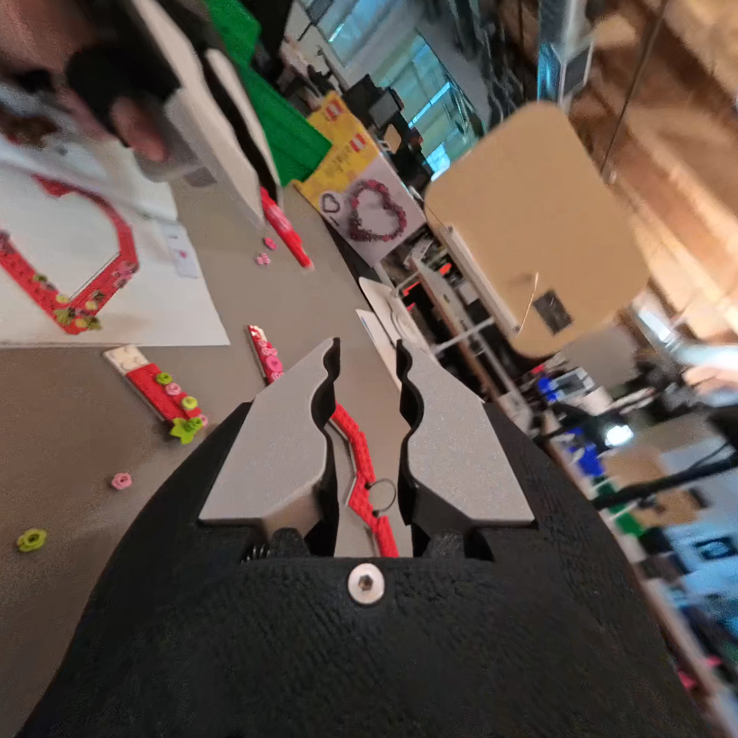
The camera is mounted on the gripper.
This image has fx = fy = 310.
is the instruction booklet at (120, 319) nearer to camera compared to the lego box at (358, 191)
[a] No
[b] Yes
b
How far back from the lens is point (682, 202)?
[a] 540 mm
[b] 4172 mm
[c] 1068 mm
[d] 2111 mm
b
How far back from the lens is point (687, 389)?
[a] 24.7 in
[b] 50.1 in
b
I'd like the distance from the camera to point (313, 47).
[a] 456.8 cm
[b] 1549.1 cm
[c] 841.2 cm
a
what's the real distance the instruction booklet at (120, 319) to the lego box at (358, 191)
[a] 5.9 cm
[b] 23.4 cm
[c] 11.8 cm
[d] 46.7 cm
d
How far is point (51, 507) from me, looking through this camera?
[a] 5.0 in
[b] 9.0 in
a
